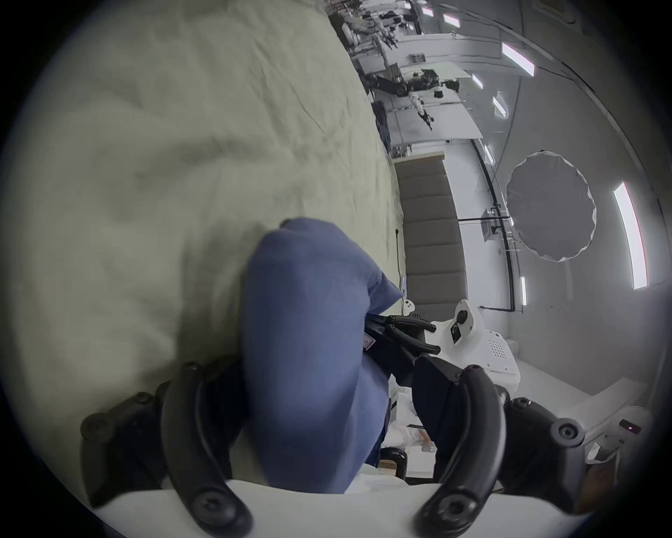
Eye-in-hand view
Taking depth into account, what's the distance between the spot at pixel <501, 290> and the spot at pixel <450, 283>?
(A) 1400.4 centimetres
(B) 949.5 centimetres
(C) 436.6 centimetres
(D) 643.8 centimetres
(D)
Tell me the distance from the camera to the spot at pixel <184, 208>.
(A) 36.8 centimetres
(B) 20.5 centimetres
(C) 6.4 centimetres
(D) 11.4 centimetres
(C)
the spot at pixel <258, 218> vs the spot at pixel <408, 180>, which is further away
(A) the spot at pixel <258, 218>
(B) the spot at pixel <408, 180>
(B)
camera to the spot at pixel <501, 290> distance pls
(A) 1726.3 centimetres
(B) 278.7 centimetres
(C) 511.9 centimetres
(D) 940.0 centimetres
(C)
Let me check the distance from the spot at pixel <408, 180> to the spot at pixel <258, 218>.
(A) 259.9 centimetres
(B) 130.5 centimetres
(B)
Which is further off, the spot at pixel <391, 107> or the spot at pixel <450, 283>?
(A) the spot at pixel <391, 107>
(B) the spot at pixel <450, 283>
(A)
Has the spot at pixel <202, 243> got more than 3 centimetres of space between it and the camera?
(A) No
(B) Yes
(B)
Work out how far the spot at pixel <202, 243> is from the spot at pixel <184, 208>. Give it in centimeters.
1.7 centimetres.
